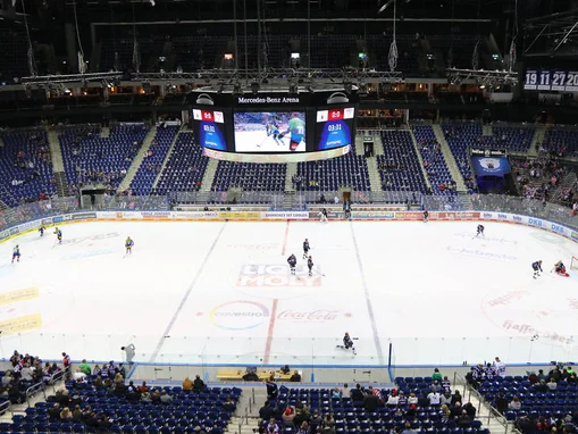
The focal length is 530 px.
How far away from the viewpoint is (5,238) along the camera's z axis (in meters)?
33.4

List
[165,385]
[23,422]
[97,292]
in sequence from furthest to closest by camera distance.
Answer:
[97,292] → [165,385] → [23,422]

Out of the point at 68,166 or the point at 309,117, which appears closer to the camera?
the point at 309,117

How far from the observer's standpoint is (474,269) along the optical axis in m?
27.2

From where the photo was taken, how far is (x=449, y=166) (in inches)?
1699

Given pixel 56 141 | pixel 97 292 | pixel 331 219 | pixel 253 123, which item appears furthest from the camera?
pixel 56 141

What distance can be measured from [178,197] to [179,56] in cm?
1897

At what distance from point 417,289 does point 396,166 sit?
20.3 metres

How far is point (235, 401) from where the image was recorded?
14409 mm

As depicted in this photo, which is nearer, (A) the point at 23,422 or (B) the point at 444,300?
(A) the point at 23,422

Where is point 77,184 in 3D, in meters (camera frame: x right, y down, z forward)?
(-16.42, -2.52, 41.60)

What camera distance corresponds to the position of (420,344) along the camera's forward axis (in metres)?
16.7

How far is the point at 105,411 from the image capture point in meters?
13.4

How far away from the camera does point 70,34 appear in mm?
49459

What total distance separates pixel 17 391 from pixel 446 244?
2384cm

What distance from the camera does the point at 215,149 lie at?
21.0 meters

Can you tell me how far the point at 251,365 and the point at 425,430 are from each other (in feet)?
20.4

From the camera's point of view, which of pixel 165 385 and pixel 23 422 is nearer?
pixel 23 422

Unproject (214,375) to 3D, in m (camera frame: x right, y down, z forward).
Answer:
(-2.34, 4.94, 16.64)

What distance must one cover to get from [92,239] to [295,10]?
2845 centimetres

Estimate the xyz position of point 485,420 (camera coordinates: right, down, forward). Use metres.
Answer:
(5.16, 5.35, 13.92)

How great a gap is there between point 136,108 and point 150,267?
2540cm

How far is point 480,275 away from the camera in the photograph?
26374mm
